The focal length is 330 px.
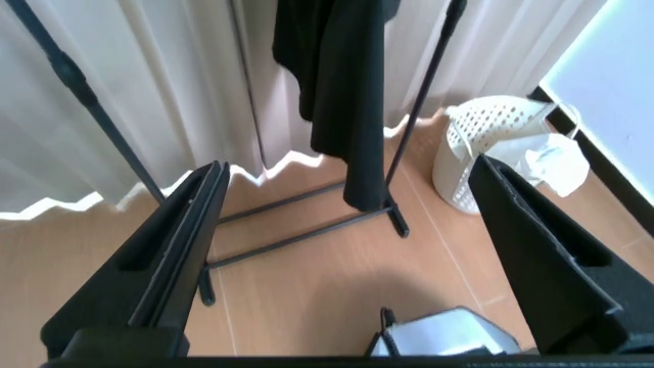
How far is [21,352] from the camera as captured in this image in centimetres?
102.1

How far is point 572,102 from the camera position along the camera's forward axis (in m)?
1.543

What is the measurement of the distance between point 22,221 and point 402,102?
152.9 centimetres

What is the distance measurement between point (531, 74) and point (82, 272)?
6.436 feet

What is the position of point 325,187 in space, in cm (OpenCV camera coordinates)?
(0.7, 1.3, 140.0)

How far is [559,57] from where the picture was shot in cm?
140.0

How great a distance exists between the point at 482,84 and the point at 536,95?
0.485 meters

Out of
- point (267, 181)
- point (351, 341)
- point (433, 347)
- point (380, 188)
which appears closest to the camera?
point (380, 188)

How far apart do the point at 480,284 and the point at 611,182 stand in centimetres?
84.8

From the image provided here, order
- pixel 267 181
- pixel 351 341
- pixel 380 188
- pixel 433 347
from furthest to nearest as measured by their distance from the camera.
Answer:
pixel 267 181 > pixel 351 341 > pixel 433 347 > pixel 380 188

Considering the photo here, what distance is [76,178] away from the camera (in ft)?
3.900

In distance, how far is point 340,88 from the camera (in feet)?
1.820

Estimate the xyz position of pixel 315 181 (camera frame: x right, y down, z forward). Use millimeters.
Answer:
(-37, -13, 1427)

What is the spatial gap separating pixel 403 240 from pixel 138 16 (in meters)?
1.097

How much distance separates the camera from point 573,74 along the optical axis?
1.477 meters

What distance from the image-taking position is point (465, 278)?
1220 millimetres

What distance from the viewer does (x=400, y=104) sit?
1.282 metres

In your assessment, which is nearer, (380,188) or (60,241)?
(380,188)

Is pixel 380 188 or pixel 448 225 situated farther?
pixel 448 225

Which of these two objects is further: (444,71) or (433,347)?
(444,71)

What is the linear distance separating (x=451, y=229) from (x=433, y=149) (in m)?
0.412

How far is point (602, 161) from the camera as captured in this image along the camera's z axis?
1.490 metres

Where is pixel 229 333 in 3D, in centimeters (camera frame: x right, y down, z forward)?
(-31.0, 49.0, 108.4)
